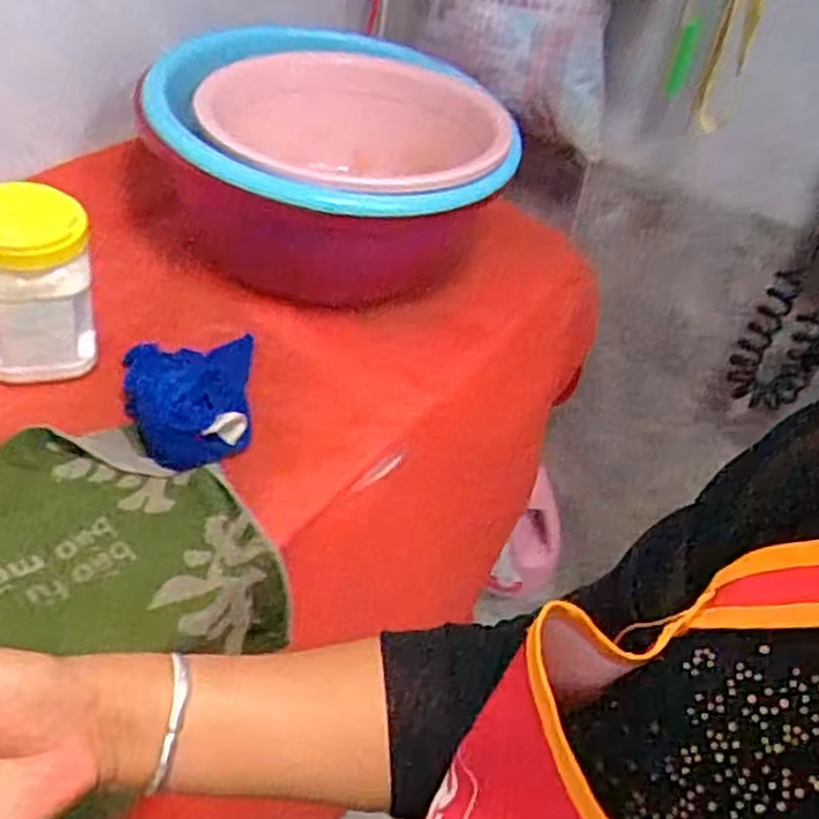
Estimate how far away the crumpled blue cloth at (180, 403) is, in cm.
72.7
